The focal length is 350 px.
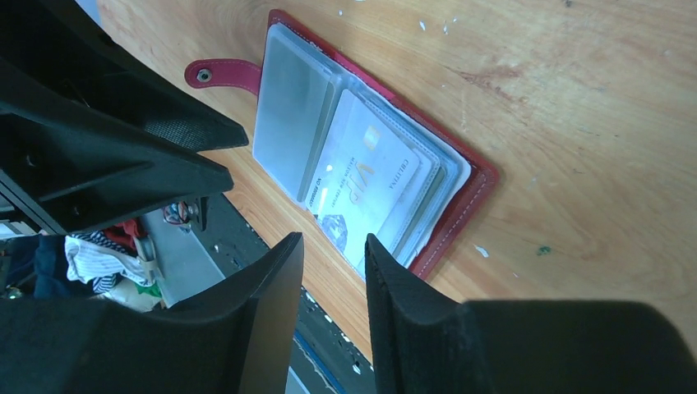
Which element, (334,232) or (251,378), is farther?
(334,232)

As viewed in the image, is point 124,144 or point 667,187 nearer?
point 667,187

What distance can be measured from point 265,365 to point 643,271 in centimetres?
11.6

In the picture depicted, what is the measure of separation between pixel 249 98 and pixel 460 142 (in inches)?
6.81

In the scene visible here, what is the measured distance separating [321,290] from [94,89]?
18.9 cm

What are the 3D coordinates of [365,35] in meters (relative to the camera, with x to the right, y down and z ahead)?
(0.009, -0.074, 0.163)

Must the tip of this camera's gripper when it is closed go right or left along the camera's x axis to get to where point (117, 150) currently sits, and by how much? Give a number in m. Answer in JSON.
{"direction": "left", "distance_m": 0.094}

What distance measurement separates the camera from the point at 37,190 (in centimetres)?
15.0

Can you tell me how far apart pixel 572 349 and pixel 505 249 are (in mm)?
122

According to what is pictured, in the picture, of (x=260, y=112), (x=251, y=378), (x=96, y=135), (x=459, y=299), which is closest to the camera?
(x=251, y=378)

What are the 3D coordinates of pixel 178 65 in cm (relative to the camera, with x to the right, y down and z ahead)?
(-16.3, -12.7, 34.3)

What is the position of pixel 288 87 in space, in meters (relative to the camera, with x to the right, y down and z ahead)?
(-0.031, -0.060, 0.197)

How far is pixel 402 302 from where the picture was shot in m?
0.075

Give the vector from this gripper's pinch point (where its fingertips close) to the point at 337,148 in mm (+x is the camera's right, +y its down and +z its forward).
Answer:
(2, -44, 36)

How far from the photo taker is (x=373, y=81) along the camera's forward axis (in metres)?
0.164

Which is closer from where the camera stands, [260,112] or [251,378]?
[251,378]

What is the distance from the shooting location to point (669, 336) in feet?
0.101

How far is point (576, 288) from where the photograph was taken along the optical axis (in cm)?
12.6

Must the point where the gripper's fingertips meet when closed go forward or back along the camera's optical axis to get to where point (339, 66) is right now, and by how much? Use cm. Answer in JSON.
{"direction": "forward", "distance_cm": 2.4}

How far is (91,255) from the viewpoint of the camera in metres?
0.776

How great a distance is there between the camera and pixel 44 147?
0.490ft

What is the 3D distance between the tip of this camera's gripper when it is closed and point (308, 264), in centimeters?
12.6

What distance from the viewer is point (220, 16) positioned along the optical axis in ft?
0.838

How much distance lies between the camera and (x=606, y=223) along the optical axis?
0.370 ft

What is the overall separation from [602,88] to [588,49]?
12mm

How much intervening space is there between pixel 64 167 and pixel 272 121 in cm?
10.8

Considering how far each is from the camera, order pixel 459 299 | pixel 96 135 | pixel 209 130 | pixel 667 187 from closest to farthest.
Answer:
pixel 667 187
pixel 96 135
pixel 459 299
pixel 209 130
